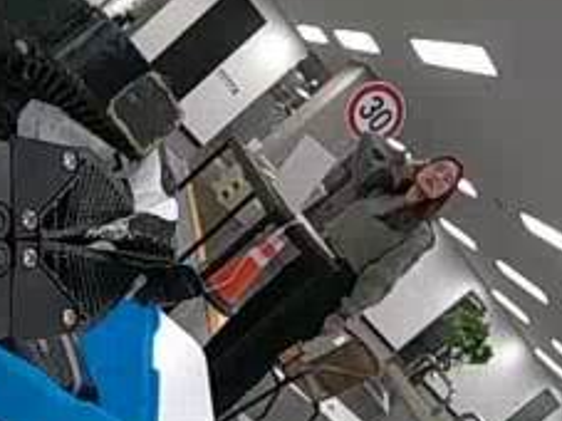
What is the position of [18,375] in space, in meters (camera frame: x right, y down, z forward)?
(-0.187, 0.118, 0.384)

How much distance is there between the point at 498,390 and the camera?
773.7 centimetres

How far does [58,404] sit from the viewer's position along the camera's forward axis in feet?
1.315

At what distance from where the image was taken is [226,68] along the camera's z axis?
705.9cm

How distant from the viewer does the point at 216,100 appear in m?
7.063

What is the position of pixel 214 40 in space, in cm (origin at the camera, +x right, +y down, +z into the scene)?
(-84.2, -215.6, 698.1)

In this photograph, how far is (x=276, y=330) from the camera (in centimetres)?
224.2

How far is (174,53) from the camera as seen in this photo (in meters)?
6.904

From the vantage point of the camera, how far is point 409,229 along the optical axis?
2.374 meters

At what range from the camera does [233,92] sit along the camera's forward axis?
7116 mm

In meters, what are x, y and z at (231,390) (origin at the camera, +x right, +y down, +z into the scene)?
(-0.214, 0.784, 2.318)

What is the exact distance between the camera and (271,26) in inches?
281.28
